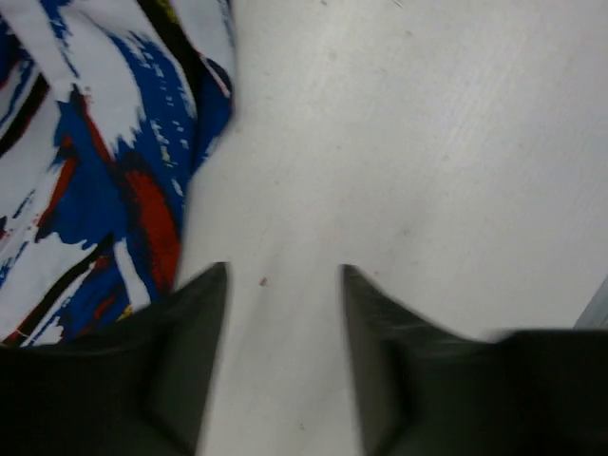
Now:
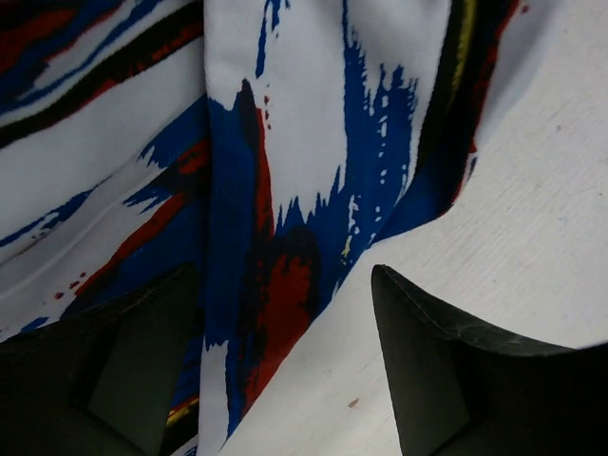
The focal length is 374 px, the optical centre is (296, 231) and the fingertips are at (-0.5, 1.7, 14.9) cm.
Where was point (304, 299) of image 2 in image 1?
[163, 199]
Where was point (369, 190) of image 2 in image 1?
[162, 113]
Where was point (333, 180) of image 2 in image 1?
[137, 116]
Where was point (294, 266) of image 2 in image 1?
[137, 177]
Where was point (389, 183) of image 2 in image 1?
[176, 104]
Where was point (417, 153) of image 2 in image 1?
[185, 75]
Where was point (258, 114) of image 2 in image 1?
[82, 97]
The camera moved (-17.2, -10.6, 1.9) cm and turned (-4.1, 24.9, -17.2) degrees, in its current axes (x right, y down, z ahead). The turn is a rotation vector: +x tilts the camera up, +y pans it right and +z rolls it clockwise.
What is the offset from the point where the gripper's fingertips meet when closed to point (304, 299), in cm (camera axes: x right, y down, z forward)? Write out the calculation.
Same point in image 1: (163, 199)
Lens distortion: small
Corrected for the turn = (163, 199) rotated by (4.1, -24.9, 17.2) degrees = (-44, 77)
Shift in x = -44 − 304 = -348 px
Pixels from centre = -44 − 296 = -340 px
Depth = (focal length × move right − pixels from centre × move ahead) / shift = (374 × (-17.2) − (-340) × 1.9) / (-348) = (-6432.8 − (-646)) / (-348) = -5786.8 / (-348) = 16.6 cm
Right of the camera = (x − centre x) × depth / focal length = (304 − 296) × 16.6 / 374 = 0.4 cm
Down from the camera = (y − centre y) × depth / focal length = (299 − 231) × 16.6 / 374 = 3.0 cm
Offset = (right, down, depth) − fingertips = (0.4, 3.0, 16.6) − (-0.5, 1.7, 14.9) = (0.9, 1.3, 1.7) cm
Would closing now pinch that exact spot? no
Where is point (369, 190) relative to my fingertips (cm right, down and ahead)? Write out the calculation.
Same point in image 1: (162, 113)
Lens distortion: small
Corrected for the turn = (162, 113) rotated by (4.1, -24.9, 17.2) degrees = (-12, -33)
Shift in x = -12 − 369 = -381 px
Pixels from centre = -12 − 296 = -308 px
Depth = (focal length × move right − pixels from centre × move ahead) / shift = (374 × (-17.2) − (-308) × 1.9) / (-381) = (-6432.8 − (-585.2)) / (-381) = -5847.6 / (-381) = 15.3 cm
Right of the camera = (x − centre x) × depth / focal length = (369 − 296) × 15.3 / 374 = 3.0 cm
Down from the camera = (y − centre y) × depth / focal length = (190 − 231) × 15.3 / 374 = -1.7 cm
Offset = (right, down, depth) − fingertips = (3.0, -1.7, 15.3) − (-0.5, 1.7, 14.9) = (3.5, -3.4, 0.4) cm
Would closing now pinch that exact spot? no
